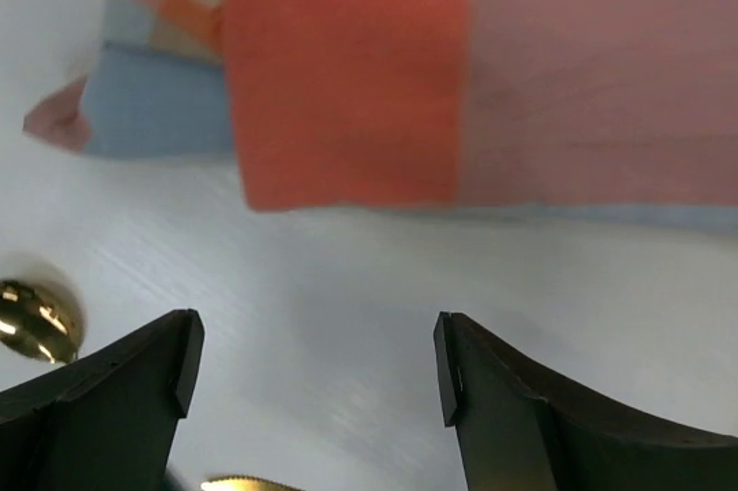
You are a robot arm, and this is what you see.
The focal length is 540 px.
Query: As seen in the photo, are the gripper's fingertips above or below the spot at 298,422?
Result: Above.
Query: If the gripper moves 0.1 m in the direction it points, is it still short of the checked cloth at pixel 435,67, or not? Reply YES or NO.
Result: NO
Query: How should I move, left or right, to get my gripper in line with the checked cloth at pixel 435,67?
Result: Right.
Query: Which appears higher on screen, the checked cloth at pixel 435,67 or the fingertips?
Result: The checked cloth at pixel 435,67.
